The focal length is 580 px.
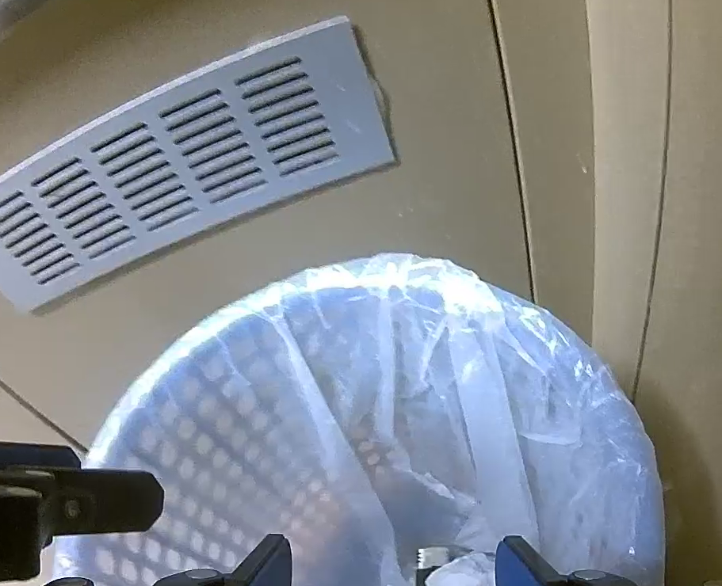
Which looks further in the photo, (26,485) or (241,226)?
(241,226)

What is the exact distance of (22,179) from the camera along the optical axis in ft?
0.833

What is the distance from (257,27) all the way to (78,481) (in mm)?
186

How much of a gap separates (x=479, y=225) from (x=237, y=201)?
0.428ft

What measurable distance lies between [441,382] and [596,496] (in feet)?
0.322

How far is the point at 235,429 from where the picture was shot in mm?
300

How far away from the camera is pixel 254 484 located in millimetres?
317

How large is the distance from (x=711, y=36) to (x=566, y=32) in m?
0.105

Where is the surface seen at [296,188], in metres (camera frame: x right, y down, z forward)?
(-0.032, -0.052, 0.291)

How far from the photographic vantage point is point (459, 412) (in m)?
0.281

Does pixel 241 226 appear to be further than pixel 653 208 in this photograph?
Yes

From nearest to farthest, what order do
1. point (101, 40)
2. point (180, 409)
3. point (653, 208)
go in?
point (101, 40) < point (653, 208) < point (180, 409)

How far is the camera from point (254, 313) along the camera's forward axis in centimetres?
27.9

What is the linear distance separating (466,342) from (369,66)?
129mm

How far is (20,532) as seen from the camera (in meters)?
0.102

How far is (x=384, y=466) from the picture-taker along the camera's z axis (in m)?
0.346

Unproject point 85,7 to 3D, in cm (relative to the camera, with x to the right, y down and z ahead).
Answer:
(-11.2, -12.2, 20.6)

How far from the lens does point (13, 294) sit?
30.1cm

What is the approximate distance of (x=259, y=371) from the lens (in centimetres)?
29.2

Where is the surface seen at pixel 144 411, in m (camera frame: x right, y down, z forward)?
(-0.103, 0.053, 0.265)

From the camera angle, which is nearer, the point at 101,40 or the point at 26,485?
the point at 26,485

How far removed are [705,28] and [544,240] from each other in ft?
0.638

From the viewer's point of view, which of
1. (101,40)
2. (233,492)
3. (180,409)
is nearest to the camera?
(101,40)
